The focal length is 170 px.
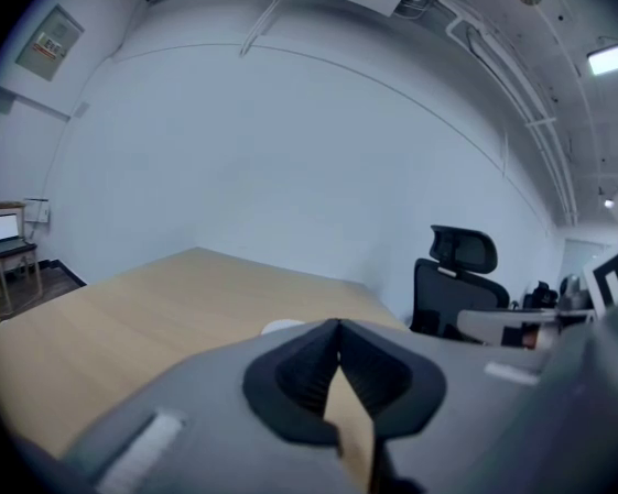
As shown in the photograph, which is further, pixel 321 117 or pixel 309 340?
pixel 321 117

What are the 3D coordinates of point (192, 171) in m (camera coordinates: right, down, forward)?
(-0.593, -0.370, 0.711)

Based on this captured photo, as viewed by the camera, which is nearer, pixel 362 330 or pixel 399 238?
pixel 362 330

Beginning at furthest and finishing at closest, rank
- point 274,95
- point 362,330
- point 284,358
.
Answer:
point 274,95 > point 362,330 > point 284,358

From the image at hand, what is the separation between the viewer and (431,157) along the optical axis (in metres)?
0.779

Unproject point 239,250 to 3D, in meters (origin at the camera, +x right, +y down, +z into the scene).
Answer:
(-0.334, 0.017, 0.782)

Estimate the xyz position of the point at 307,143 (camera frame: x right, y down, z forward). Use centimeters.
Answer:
(-1.5, -51.7, 74.8)

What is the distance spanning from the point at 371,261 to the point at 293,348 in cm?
84.9

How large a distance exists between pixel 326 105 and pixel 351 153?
31.7 centimetres

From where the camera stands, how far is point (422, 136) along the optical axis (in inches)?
29.89

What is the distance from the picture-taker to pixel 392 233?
2.740 ft

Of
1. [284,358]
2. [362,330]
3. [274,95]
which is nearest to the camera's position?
[284,358]

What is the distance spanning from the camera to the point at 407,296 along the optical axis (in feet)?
2.961

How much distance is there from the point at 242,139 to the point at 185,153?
0.314 meters

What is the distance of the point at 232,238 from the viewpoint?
30.39 inches

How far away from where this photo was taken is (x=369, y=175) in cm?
78.5

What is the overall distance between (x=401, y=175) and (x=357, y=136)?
0.324 metres

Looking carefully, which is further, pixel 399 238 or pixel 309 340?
pixel 399 238

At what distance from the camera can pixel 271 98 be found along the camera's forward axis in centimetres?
70.3

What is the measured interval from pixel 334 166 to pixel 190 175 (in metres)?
0.729

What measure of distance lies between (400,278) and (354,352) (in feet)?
3.107

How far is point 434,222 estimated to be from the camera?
0.840 m

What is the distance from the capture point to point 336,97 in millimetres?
717
